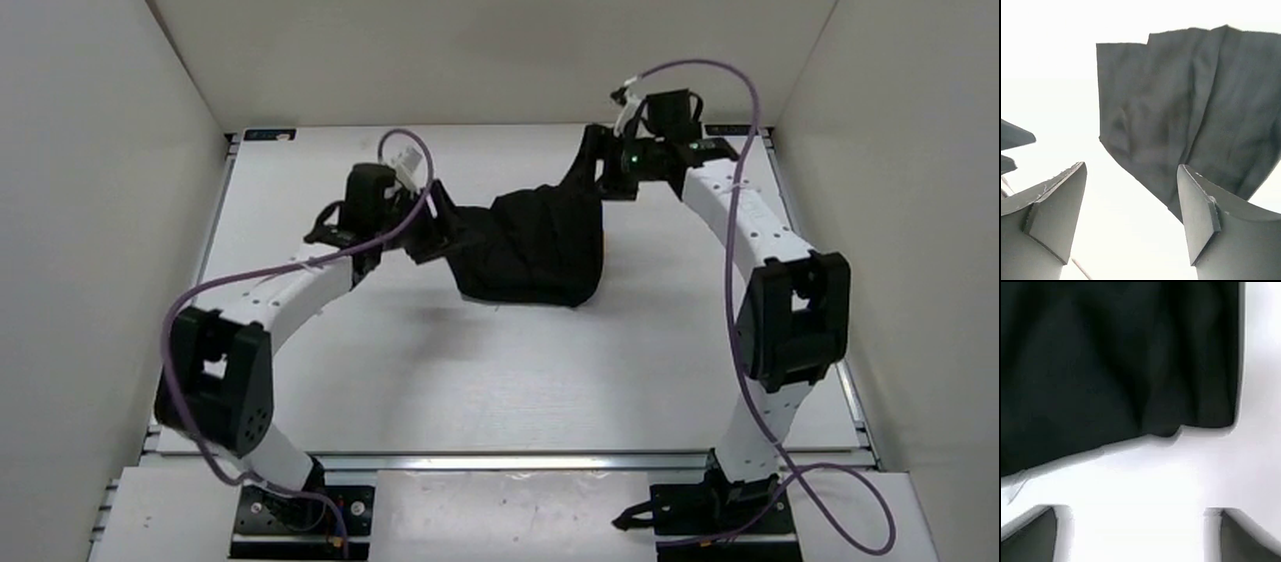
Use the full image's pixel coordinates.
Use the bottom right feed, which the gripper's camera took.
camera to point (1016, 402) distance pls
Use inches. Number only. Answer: 10.0
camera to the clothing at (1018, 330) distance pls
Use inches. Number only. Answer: 9.9
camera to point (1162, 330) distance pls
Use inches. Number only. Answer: 12.8
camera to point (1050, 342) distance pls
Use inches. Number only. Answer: 10.4
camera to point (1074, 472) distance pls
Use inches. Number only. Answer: 12.3
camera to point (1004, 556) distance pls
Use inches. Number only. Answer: 3.9
